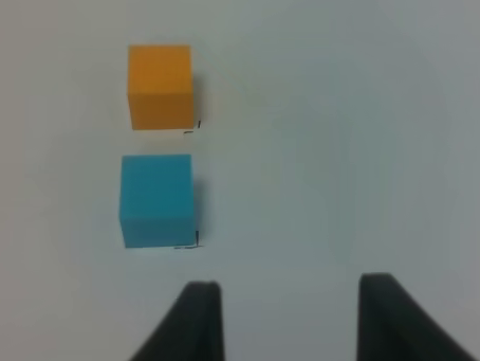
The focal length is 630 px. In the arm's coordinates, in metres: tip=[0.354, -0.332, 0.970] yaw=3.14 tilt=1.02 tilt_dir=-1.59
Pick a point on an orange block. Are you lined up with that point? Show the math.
Orange block: pixel (160, 86)
Going straight down, the gripper lands: below the picture
Gap right in the picture ≈ -0.060 m
Gap up in the picture ≈ 0.221 m
Picture right, in the arm's axes = (cos(yaw), sin(yaw)) = (cos(3.14), sin(3.14)) = (-1.000, 0.002)
Picture up, in the arm's axes = (-sin(yaw), cos(yaw)) = (-0.002, -1.000)
Move = gap right × picture right + gap up × picture up = -0.060 × (-1.000, 0.002) + 0.221 × (-0.002, -1.000) = (0.060, -0.221) m
Target = tip + move = (0.354, -0.332) + (0.060, -0.221) = (0.414, -0.553) m
Distance to move = √(0.060² + (-0.221)²) = 0.229 m
Lined up (within 0.02 m)? 0.229 ≥ 0.02, so no
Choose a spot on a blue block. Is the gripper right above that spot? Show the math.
Blue block: pixel (155, 199)
Going straight down, the gripper lands: below the picture
Gap right in the picture ≈ -0.057 m
Gap up in the picture ≈ 0.141 m
Picture right, in the arm's axes = (cos(yaw), sin(yaw)) = (cos(3.14), sin(3.14)) = (-1.000, 0.002)
Picture up, in the arm's axes = (-sin(yaw), cos(yaw)) = (-0.002, -1.000)
Move = gap right × picture right + gap up × picture up = -0.057 × (-1.000, 0.002) + 0.141 × (-0.002, -1.000) = (0.057, -0.141) m
Target = tip + move = (0.354, -0.332) + (0.057, -0.141) = (0.411, -0.473) m
Distance to move = √(0.057² + (-0.141)²) = 0.152 m
Lined up (within 0.02 m)? 0.152 ≥ 0.02, so no
